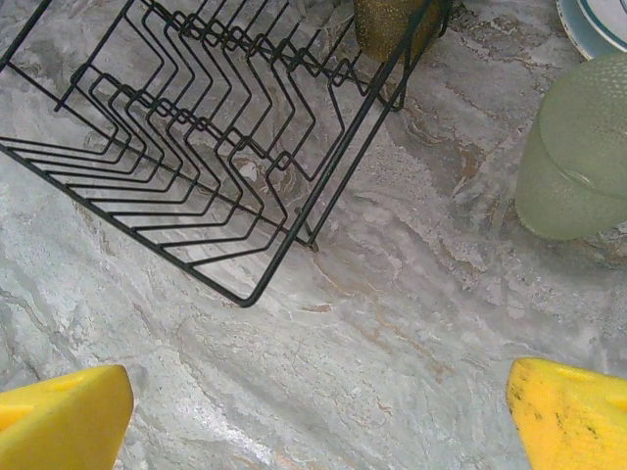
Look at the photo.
Which sits closer to the camera, the pale green cup at column 578, row 162 or the spot at column 576, row 277, in this frame? pale green cup at column 578, row 162
So how far away from us is the spot at column 84, row 116 in this picture? Give it in centimetres. Just the number. 45.7
What is the true 3D distance from the pale green cup at column 578, row 162 to the spot at column 518, row 352? Give it in centimetres. Just the number. 14.5
